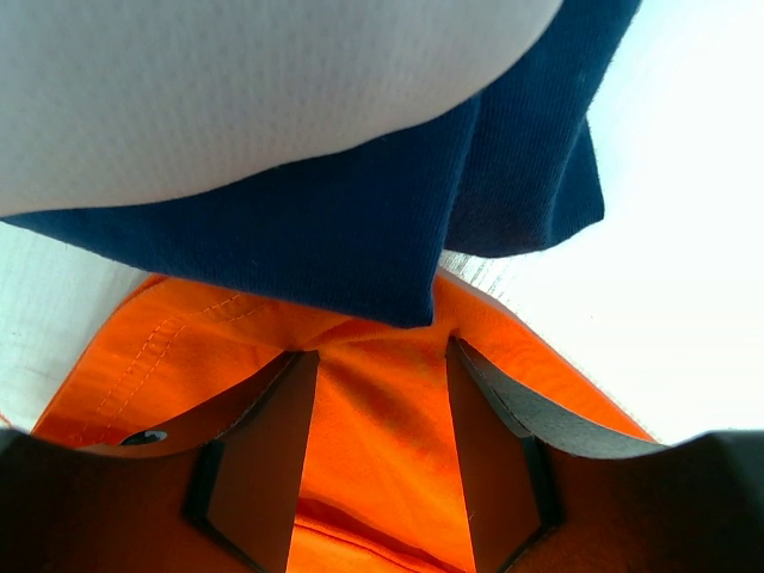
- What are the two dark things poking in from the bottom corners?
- The gripper's fingers
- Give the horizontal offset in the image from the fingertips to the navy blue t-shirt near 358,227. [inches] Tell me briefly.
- Maybe 0.1 inches left.
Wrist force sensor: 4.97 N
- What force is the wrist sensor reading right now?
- 4.97 N
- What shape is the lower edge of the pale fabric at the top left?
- A smooth curve
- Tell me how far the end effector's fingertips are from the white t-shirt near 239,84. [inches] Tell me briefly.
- Something like 4.7 inches.
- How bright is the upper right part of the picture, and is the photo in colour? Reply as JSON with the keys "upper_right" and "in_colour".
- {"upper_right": "very bright", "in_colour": true}
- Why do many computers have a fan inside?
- The fan moves air over hot parts to keep them from overheating.
